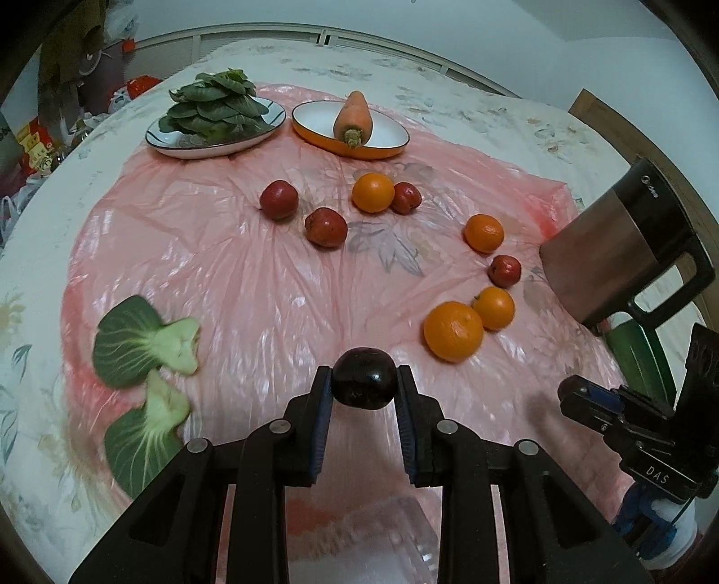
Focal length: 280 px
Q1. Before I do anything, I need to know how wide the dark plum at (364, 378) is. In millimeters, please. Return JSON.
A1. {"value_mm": 27}

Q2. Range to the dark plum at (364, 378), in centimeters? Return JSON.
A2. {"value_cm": 10.4}

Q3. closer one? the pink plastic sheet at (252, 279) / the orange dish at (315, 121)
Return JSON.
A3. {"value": "pink plastic sheet"}

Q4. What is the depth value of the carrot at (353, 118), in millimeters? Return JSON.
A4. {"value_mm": 275}

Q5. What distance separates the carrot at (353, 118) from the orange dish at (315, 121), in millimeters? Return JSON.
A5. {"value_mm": 74}

